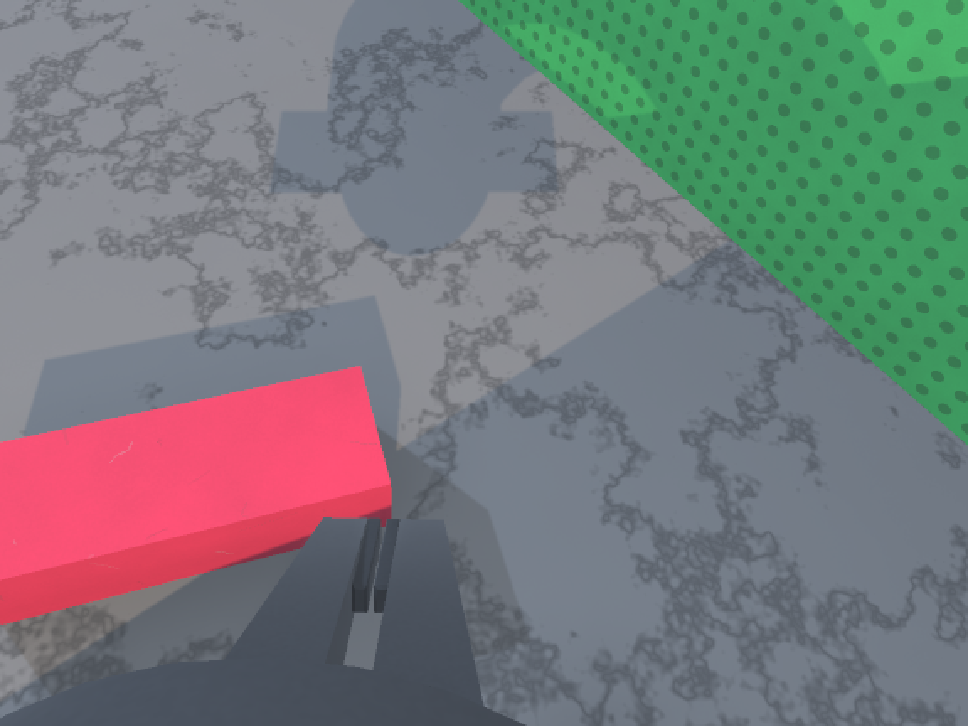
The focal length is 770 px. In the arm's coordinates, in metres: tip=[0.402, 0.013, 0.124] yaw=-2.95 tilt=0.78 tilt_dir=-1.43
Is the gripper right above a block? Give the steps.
Block: pixel (159, 494)
Where the gripper would land if lowered vertically: (387, 661)
Error right in the picture: about -0.065 m
Error up in the picture: about 0.034 m
Picture right, in the arm's axes = (cos(yaw), sin(yaw)) = (cos(-2.95), sin(-2.95)) = (-0.982, -0.190)
Picture up, in the arm's axes = (-sin(yaw), cos(yaw)) = (0.190, -0.982)
Move = error right * picture right + error up * picture up = -0.065 * (-0.982, -0.190) + 0.034 * (0.190, -0.982) = (0.070, -0.021) m
Target = tip + move = (0.402, 0.013) + (0.070, -0.021) = (0.472, -0.008) m
Length of the move = sqrt(0.070^2 + (-0.021)^2) = 0.073 m
Lined up (within 0.02 m)? 0.073 >= 0.02, so no
